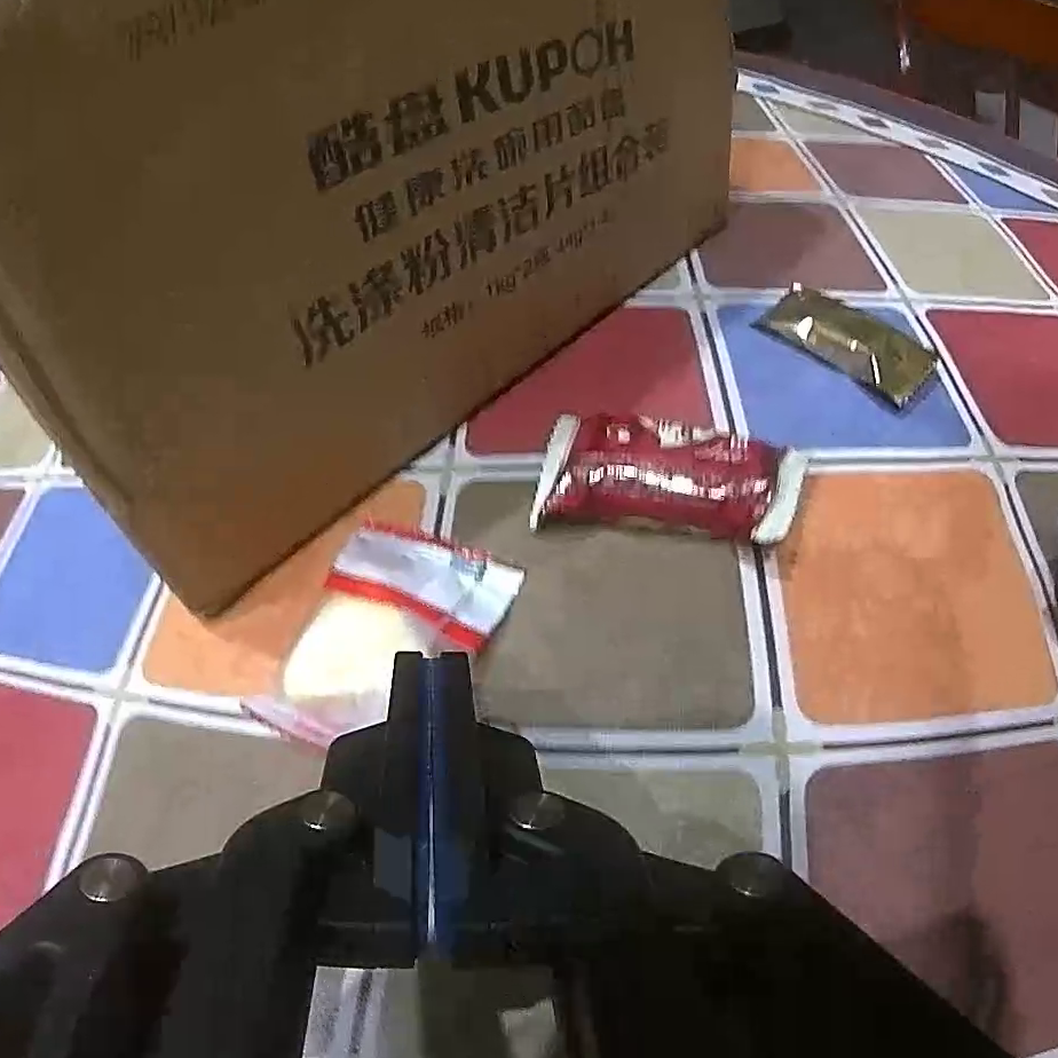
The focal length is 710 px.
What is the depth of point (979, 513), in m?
0.14
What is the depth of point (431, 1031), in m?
0.10
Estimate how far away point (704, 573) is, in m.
0.15
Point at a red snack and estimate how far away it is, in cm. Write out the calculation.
Position in the image: (610, 466)
Opposite edges: (665, 528), (672, 422)
Size in pixels = sqrt((672 - 665)^2 + (528 - 422)^2) = 106 px
Actual size: about 2.4 cm
Depth = focal length * actual size / size in pixels = 710 * 2.4 / 106 = 16.1 cm
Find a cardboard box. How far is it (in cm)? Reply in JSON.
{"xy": [293, 151], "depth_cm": 11.7}
